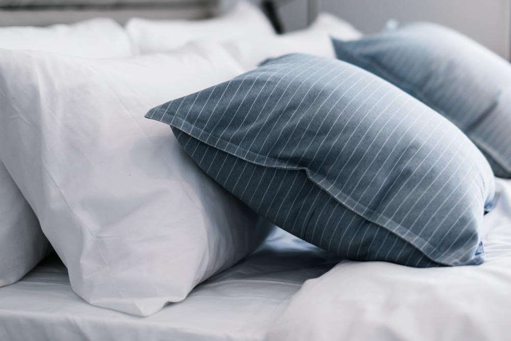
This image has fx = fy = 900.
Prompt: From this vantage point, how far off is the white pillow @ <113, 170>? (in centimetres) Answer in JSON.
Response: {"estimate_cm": 125.5}

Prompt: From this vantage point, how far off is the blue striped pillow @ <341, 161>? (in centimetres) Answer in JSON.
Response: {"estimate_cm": 121.9}

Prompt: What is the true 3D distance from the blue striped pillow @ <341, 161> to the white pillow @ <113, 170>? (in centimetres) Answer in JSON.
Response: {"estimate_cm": 31.9}

